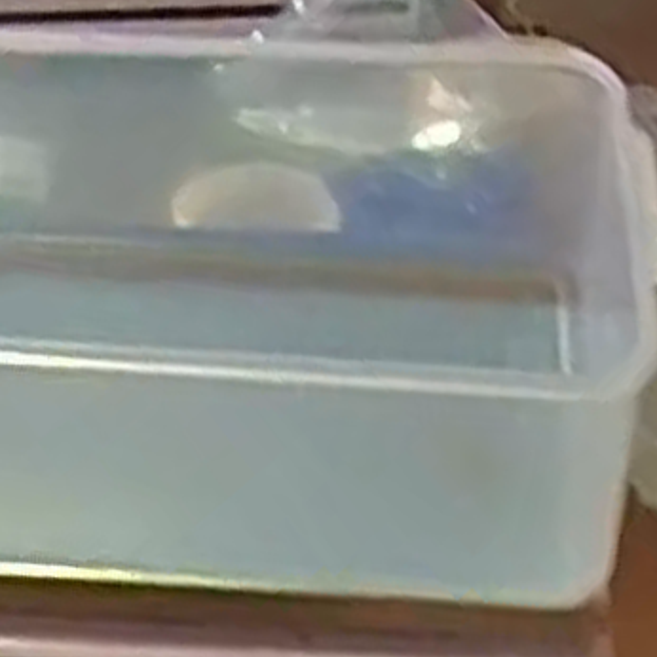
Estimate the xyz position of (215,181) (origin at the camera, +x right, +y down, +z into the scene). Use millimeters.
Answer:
(-59, -77, 792)

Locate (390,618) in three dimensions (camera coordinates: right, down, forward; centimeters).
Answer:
(1.8, 8.4, 45.8)

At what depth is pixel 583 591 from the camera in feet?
1.472

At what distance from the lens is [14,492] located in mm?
475

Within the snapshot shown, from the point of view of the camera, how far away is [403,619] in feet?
1.500

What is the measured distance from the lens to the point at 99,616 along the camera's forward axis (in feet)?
1.508

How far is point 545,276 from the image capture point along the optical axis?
561 mm

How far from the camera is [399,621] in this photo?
0.457m

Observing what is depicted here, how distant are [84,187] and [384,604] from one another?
1.456 ft

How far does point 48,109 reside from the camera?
0.850m

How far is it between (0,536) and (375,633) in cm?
11.6

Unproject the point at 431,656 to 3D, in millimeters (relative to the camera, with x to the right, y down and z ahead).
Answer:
(30, 94, 456)

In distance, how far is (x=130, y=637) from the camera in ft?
1.504

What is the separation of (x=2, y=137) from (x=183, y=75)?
0.391 ft

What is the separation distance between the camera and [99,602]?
1.510ft
